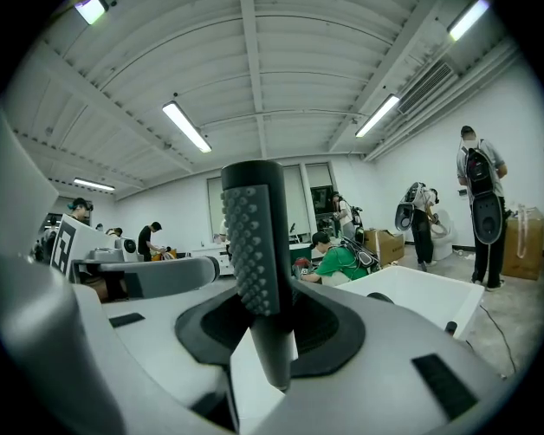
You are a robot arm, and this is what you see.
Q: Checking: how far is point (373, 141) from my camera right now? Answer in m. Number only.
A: 2.81
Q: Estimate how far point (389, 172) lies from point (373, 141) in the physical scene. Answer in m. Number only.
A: 0.99
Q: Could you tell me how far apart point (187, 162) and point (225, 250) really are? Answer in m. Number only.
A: 2.41
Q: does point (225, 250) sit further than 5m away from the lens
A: no
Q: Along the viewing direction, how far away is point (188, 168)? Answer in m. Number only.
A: 2.90
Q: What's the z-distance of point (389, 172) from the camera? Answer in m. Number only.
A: 2.85
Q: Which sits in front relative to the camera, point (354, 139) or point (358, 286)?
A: point (358, 286)
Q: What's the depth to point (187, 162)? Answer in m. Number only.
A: 2.83
